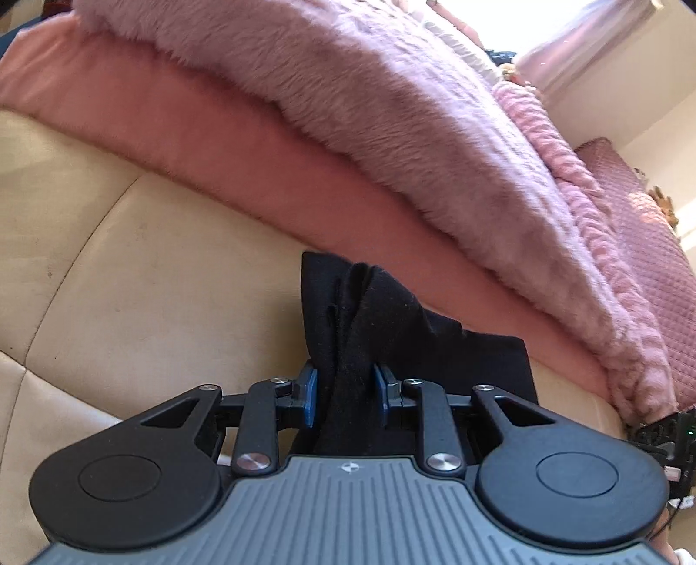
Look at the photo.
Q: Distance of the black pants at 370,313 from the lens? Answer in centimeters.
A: The depth is 16.2 centimeters.
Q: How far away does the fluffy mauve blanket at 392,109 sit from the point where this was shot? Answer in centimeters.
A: 24.7 centimeters from the camera.
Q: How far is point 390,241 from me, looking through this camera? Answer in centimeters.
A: I'd say 29.5 centimeters.
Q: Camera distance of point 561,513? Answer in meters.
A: Somewhere near 0.038 meters.
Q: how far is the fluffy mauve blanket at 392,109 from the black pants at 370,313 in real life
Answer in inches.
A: The distance is about 7.4 inches.
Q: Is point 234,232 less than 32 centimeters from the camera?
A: Yes
